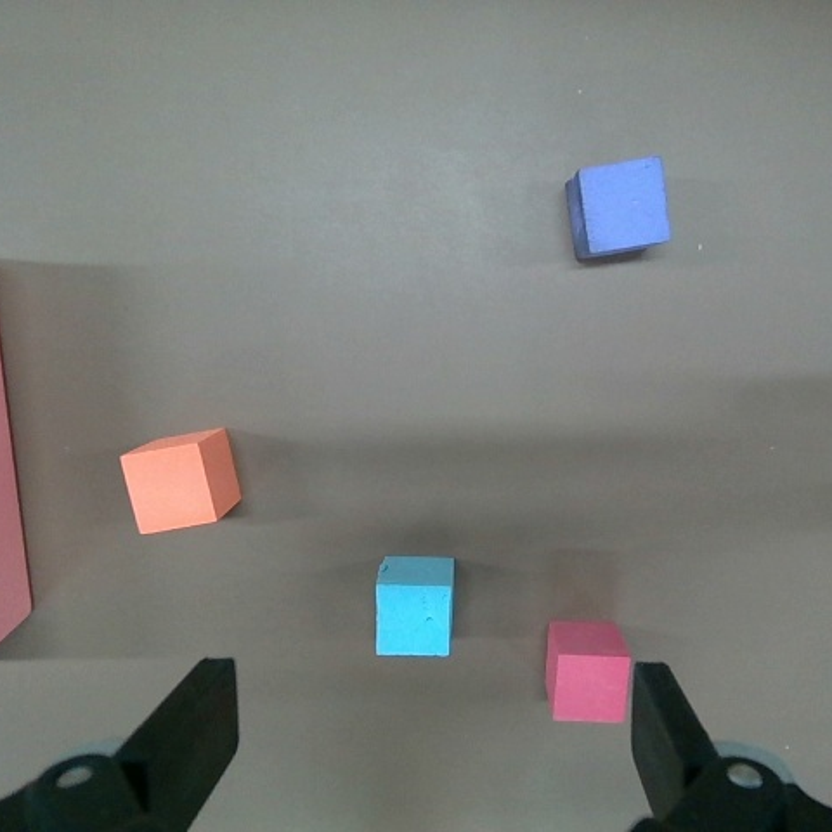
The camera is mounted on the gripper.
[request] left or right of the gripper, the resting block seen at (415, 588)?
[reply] Left
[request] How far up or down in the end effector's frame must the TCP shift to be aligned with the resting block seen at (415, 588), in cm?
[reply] Down 9.3 cm
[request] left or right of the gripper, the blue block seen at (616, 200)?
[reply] Right
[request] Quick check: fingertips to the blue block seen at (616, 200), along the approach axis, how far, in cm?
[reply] 32.3 cm
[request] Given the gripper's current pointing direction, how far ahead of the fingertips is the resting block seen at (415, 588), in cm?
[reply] 34.0 cm
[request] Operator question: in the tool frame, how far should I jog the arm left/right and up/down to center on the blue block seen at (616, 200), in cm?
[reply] Right 10.5 cm / up 19.1 cm
